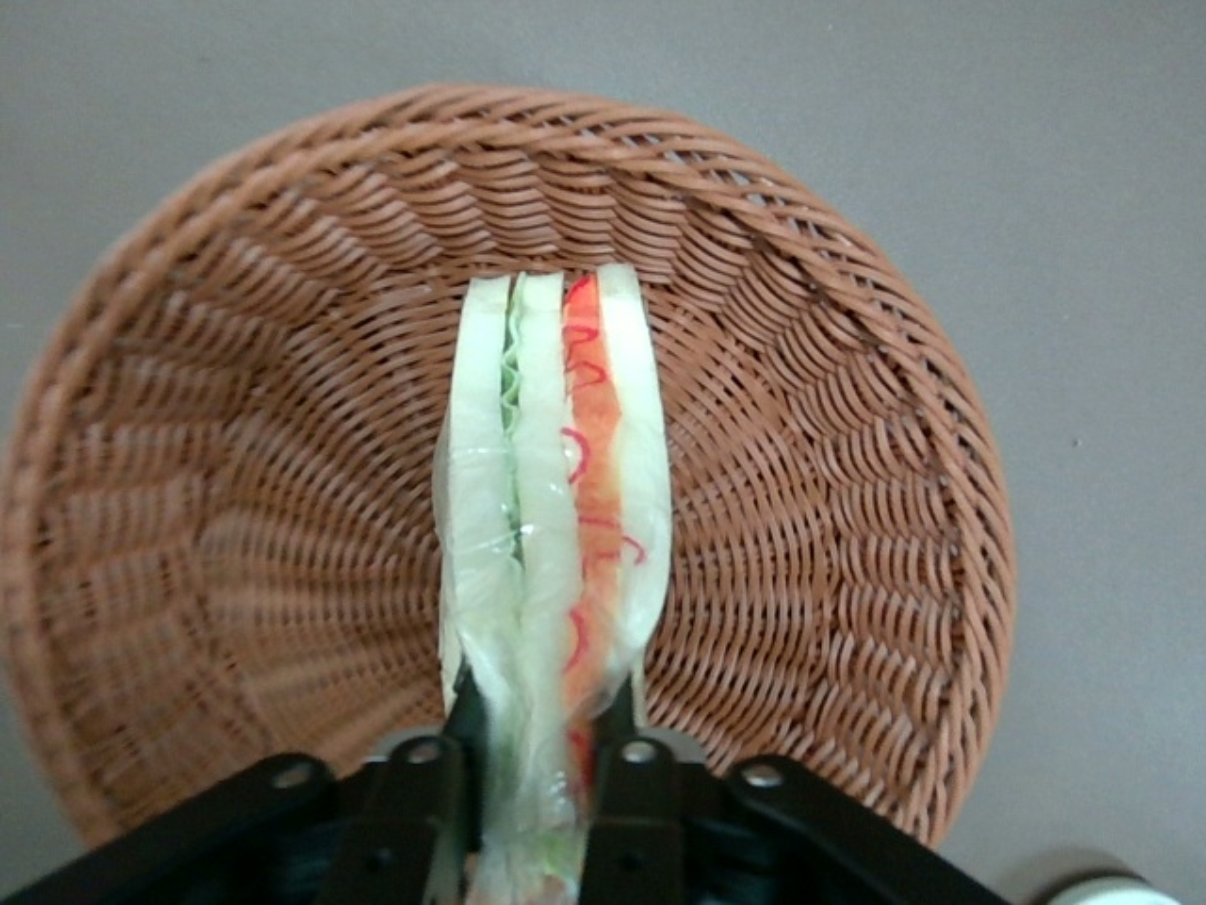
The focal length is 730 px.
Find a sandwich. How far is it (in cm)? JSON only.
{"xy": [553, 564], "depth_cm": 14.6}
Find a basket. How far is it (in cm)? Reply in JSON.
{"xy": [227, 474], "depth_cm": 24.5}
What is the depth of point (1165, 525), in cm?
26.6
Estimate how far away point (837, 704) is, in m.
0.249
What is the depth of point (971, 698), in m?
0.211
